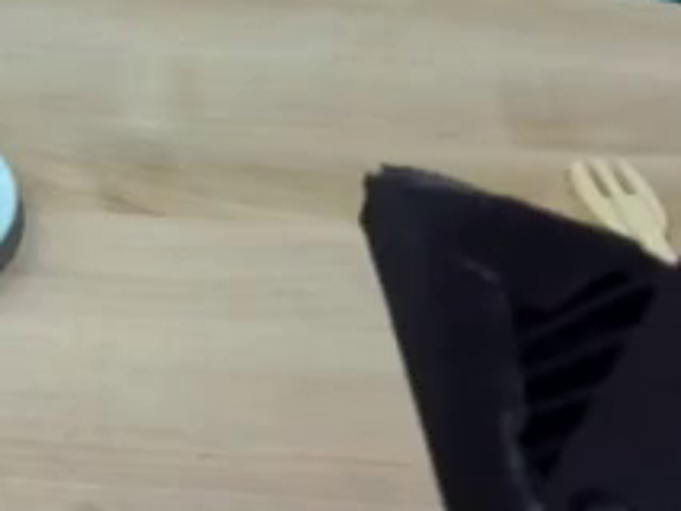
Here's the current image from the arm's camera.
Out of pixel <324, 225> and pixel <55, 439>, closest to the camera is pixel <55, 439>.
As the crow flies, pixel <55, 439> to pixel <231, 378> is 5.6 centimetres.
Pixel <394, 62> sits 47.9 centimetres from the camera.
